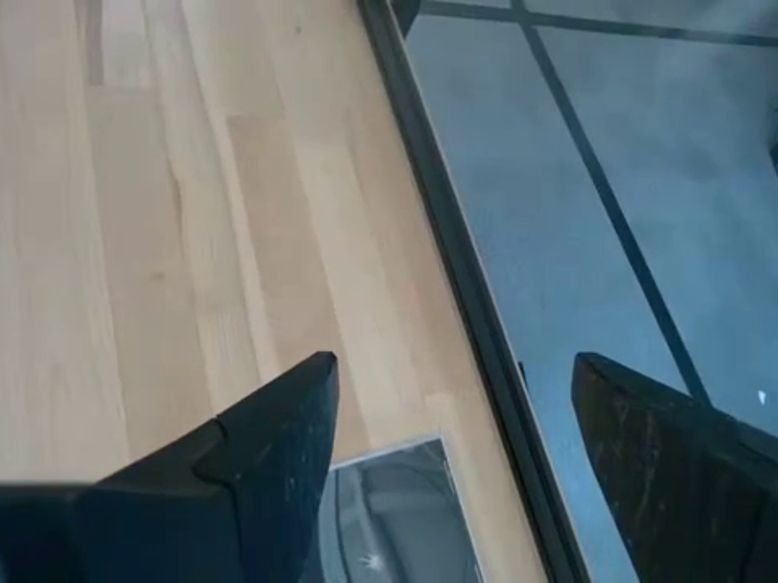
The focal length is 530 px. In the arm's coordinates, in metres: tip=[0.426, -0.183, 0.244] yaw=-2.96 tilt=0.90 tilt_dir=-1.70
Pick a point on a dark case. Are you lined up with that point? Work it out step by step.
Dark case: pixel (391, 510)
Where the gripper would land, going straight down: (266, 500)
Error right in the picture ≈ 0.081 m
Error up in the picture ≈ -0.003 m
Picture right, in the arm's axes = (cos(yaw), sin(yaw)) = (cos(-2.96), sin(-2.96)) = (-0.984, -0.181)
Picture up, in the arm's axes = (-sin(yaw), cos(yaw)) = (0.181, -0.984)
Move = error right * picture right + error up * picture up = 0.081 * (-0.984, -0.181) + (-0.003) * (0.181, -0.984) = (-0.080, -0.012) m
New position = tip + move = (0.426, -0.183) + (-0.080, -0.012) = (0.346, -0.195) m
Length of the move = sqrt((-0.080)^2 + (-0.012)^2) = 0.081 m
Lined up (within 0.02 m)? 0.081 >= 0.02, so no
